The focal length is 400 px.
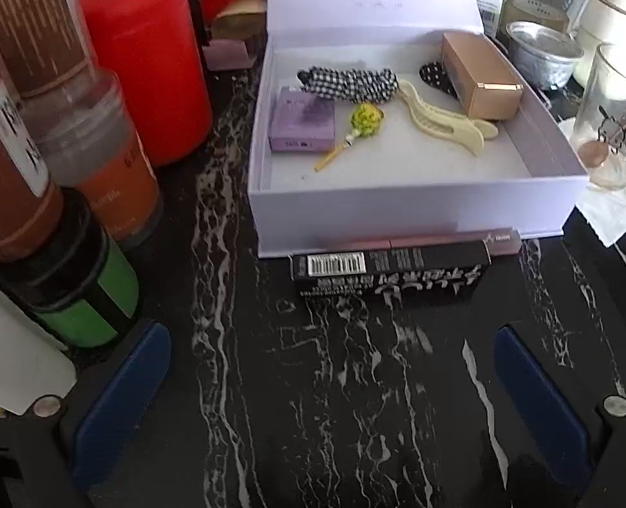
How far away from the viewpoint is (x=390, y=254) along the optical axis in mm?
227

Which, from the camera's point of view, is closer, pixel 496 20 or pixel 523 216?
pixel 523 216

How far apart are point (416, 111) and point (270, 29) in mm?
164

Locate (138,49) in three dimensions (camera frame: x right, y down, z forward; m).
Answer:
(-0.123, -0.137, 0.227)

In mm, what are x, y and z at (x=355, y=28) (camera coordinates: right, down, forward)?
(40, -218, 338)

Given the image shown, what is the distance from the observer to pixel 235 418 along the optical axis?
202 mm

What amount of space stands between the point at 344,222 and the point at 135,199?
0.141 m

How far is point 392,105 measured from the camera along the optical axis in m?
0.346

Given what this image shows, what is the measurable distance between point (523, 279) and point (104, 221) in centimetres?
28.3

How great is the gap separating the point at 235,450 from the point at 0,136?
192mm

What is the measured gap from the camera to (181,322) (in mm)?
236

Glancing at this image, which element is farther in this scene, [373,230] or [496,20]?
[496,20]

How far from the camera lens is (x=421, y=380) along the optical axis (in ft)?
0.684

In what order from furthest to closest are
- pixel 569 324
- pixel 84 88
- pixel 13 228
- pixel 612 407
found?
pixel 569 324, pixel 84 88, pixel 13 228, pixel 612 407

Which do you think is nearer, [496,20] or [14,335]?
[14,335]

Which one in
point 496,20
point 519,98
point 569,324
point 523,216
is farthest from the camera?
point 496,20

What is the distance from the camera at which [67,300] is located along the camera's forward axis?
183 millimetres

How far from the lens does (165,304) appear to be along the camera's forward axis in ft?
0.802

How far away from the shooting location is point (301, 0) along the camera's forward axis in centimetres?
33.6

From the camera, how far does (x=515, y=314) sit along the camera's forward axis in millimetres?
226

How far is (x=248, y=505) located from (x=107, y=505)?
0.083m

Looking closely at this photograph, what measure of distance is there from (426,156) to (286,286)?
0.156 m

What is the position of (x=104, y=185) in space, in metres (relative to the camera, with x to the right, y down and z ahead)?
(-0.132, -0.039, 0.221)
